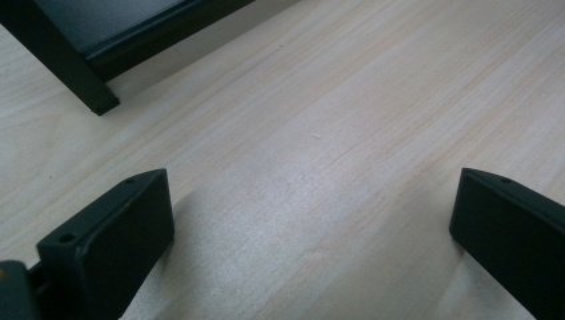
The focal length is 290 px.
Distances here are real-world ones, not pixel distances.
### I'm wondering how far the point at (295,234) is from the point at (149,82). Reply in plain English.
Looks like 12.2 cm.

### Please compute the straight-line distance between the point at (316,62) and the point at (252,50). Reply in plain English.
Approximately 4.0 cm.

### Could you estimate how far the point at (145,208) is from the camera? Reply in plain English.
8.0 cm.

